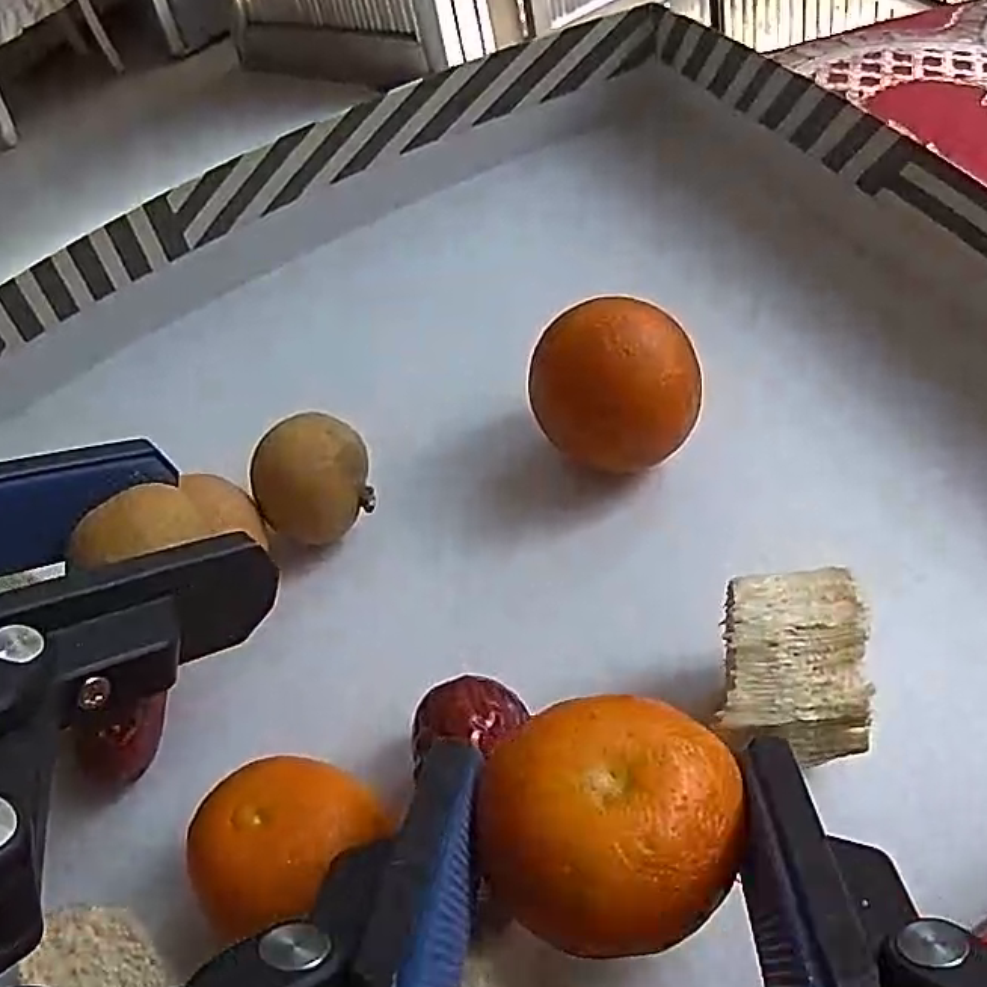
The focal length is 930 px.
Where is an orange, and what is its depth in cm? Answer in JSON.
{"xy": [610, 829], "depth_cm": 10.3}
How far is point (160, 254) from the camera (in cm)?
21.3
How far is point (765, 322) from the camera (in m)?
0.20
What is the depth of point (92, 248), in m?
0.20
